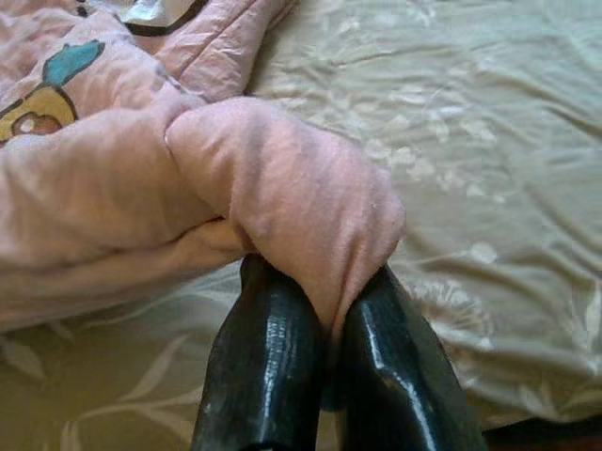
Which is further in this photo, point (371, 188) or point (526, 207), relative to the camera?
point (526, 207)

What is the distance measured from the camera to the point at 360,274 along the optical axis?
0.061m

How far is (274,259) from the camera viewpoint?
2.53 inches

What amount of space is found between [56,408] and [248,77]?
33.9cm

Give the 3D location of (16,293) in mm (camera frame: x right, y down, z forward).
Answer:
(-107, 27, 141)

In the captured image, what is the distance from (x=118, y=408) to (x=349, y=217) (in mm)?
283

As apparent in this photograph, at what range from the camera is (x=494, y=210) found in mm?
335

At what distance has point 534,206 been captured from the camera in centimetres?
33.7

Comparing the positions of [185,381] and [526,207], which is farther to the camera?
[526,207]

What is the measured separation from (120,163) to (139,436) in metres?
0.254

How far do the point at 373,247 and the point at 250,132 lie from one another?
32 millimetres

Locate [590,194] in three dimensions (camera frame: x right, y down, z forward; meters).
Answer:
(0.269, -0.025, 0.340)

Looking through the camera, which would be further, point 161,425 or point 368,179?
point 161,425

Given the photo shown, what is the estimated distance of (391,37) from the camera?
0.451 meters

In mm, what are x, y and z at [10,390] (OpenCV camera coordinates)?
(-207, 121, 269)

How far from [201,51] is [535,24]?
411 millimetres

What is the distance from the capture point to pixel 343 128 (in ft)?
1.264

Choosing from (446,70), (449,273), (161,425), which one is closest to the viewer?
(161,425)

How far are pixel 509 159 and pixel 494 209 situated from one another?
63mm

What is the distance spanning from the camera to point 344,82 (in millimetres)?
416

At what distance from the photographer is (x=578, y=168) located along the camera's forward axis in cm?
35.5

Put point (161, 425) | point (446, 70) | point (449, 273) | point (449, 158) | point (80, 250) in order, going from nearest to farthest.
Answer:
point (80, 250) → point (161, 425) → point (449, 273) → point (449, 158) → point (446, 70)

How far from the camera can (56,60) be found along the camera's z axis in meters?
0.190
